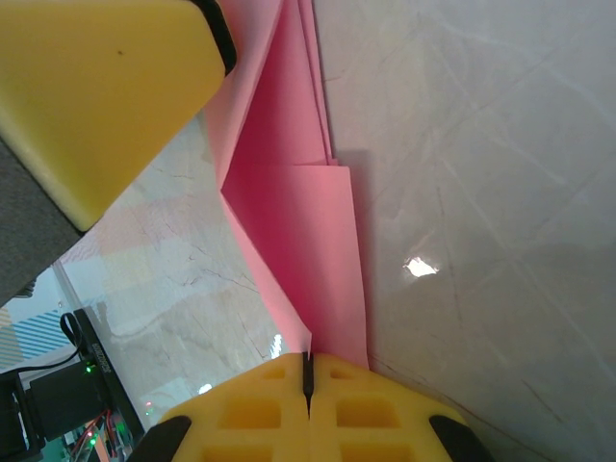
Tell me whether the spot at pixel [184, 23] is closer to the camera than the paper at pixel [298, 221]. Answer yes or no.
yes
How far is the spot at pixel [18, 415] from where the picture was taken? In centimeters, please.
About 34 cm.
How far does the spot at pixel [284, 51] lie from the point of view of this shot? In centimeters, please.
Estimated at 8 cm.
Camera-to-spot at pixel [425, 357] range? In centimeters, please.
About 7 cm from the camera.
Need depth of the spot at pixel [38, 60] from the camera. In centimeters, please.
Estimated at 5 cm.
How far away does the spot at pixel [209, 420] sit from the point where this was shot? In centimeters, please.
Estimated at 6 cm.
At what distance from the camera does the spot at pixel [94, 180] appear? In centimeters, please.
Looks like 6 cm.
